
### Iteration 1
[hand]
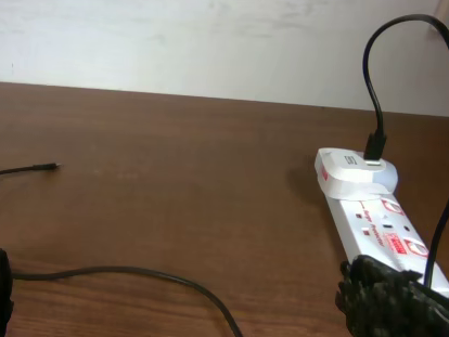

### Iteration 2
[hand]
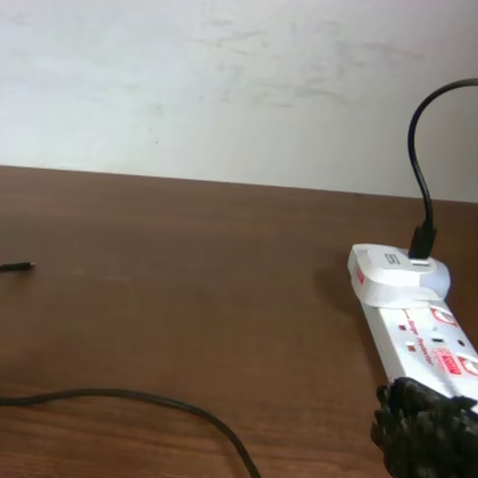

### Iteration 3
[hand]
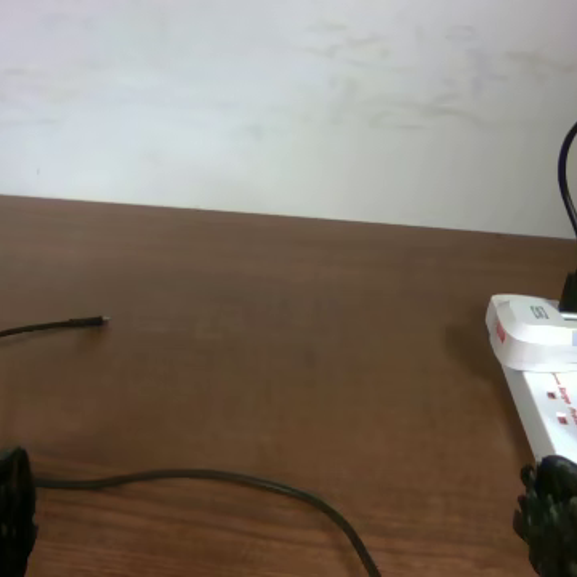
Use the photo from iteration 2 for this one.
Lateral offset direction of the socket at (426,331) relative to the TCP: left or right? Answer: right
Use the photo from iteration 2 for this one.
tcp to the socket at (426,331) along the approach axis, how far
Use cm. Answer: 19.6
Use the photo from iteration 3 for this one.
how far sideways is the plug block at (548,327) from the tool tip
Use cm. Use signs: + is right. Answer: +17.0
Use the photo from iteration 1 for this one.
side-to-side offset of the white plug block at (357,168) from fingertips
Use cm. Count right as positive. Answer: +16.9
